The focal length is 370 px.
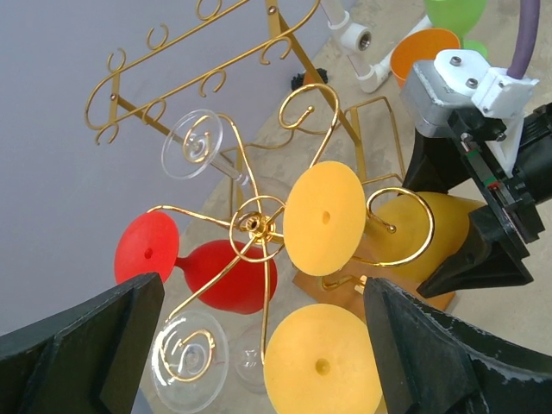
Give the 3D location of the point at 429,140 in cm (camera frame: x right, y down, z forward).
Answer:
(11.5, -5.0, 27.5)

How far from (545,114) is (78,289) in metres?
0.74

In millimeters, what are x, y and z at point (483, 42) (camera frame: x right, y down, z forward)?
(347, -275, 612)

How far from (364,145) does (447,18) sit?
0.22 meters

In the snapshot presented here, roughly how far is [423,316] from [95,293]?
75.7 centimetres

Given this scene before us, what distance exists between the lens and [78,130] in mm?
560

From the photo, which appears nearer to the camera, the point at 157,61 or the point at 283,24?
the point at 283,24

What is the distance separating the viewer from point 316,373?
22.0 centimetres

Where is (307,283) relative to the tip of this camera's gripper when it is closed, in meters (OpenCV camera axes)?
(0.056, 0.096, 0.440)

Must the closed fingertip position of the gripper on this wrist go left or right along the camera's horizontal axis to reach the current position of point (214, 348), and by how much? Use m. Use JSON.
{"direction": "left", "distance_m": 0.037}

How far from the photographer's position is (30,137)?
1.717 ft

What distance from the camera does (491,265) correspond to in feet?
0.84

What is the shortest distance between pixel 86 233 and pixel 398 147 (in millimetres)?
558

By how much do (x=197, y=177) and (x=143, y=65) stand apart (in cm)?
23.9

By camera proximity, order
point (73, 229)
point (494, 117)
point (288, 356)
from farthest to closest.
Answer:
1. point (73, 229)
2. point (288, 356)
3. point (494, 117)

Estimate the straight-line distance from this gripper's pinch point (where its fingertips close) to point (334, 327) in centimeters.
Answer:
9.8

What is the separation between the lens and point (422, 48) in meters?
0.50

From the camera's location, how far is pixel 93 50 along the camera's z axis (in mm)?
521

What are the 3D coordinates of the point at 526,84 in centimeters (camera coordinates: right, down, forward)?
(11.7, -5.7, 17.1)

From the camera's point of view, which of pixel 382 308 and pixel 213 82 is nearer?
pixel 382 308

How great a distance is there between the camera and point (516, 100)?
0.18 meters

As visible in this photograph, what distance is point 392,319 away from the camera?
0.360ft

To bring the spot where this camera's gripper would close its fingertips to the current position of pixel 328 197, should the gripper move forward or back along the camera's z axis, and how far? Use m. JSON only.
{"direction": "forward", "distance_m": 0.093}

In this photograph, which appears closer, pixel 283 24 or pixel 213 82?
pixel 283 24

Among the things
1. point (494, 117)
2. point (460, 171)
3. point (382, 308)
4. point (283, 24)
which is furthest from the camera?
point (283, 24)

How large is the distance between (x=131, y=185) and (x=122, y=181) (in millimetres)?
18

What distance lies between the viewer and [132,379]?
11.6cm
